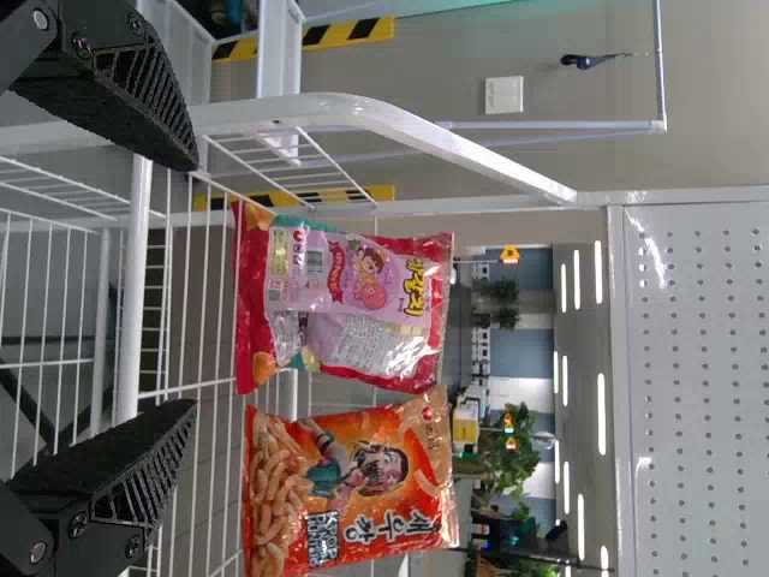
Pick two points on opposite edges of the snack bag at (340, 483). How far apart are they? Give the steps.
Actual size ≈ 20.4 cm
Endpoints: (242, 494), (450, 472)
Apparent size = √((450 − 242)² + (494 − 472)²) = 209 px
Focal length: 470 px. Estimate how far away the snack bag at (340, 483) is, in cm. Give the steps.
Distance = focal length × actual size / apparent size = 470 × 20.4 / 209 = 45.9 cm
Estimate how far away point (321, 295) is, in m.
0.428
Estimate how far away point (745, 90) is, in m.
1.343
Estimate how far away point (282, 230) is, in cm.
43.8
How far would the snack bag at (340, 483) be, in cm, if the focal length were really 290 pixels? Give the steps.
Distance = focal length × actual size / apparent size = 290 × 20.4 / 209 = 28.3 cm
